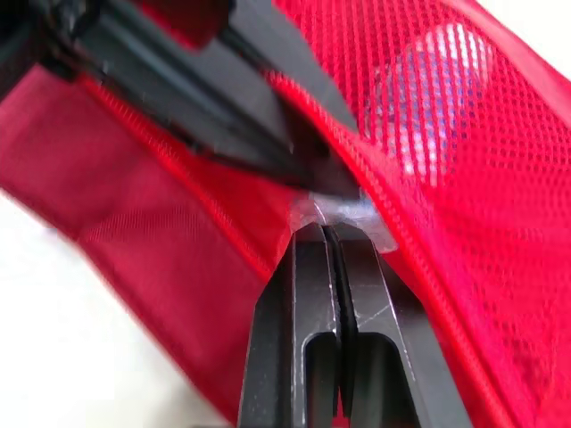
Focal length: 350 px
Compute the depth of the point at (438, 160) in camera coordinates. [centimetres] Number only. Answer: 11
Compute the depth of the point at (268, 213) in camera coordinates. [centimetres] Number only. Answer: 11
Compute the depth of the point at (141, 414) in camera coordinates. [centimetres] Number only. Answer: 9
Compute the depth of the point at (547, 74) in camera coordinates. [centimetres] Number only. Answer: 14
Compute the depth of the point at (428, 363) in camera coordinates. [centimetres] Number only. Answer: 5
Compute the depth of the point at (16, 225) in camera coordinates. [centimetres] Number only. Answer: 10
